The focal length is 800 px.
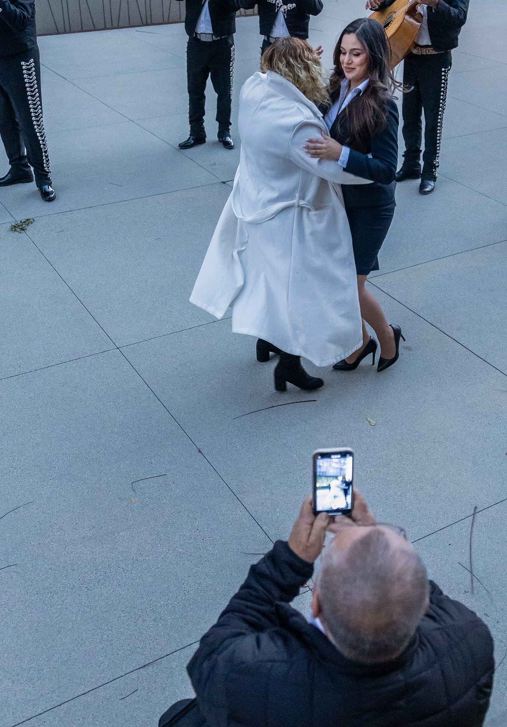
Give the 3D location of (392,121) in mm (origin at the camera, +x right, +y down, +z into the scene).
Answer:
(637, -1106, 3709)

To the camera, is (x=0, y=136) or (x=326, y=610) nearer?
(x=326, y=610)

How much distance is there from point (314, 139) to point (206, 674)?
95.9 inches

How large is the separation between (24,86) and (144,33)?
6.39 m

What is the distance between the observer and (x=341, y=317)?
390 cm

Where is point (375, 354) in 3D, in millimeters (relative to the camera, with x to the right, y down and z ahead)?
(691, -52, 4520)

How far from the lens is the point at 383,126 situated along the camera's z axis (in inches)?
143

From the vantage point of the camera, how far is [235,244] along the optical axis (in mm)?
4036

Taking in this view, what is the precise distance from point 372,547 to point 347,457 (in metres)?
0.54

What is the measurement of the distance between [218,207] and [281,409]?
2.68 metres

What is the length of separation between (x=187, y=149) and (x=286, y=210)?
13.3ft

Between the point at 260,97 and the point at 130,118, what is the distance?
5103 millimetres

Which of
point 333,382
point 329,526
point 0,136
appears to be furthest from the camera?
point 0,136

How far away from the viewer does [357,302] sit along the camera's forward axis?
3.88m

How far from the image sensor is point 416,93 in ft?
21.0

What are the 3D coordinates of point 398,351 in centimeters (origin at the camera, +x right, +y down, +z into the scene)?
(83, -7, 454)

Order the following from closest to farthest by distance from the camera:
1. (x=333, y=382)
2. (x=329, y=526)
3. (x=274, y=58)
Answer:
1. (x=329, y=526)
2. (x=274, y=58)
3. (x=333, y=382)

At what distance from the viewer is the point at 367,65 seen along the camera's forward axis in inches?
142

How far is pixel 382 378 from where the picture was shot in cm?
439

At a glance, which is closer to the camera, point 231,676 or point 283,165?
point 231,676

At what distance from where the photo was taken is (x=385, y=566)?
5.00 ft

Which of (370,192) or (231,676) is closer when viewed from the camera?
(231,676)

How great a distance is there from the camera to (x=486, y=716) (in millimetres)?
2296
